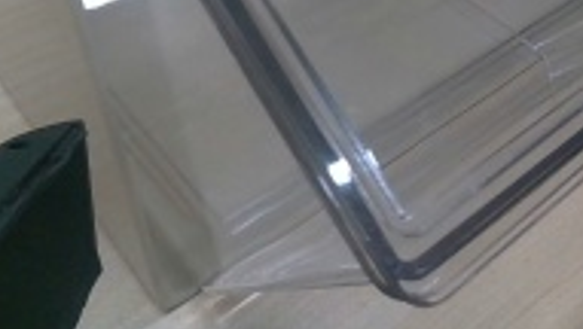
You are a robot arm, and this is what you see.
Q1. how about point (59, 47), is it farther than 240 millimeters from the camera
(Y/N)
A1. N

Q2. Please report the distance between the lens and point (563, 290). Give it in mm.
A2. About 164 millimeters.

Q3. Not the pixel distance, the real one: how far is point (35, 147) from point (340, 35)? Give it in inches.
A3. Somewhere around 5.4 inches.

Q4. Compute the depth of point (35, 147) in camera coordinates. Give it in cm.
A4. Point (35, 147) sits about 8.7 centimeters away.

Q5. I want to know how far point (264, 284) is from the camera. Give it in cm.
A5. 15.5 centimeters, roughly.

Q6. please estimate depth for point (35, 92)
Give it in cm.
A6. Somewhere near 15.0 centimeters.

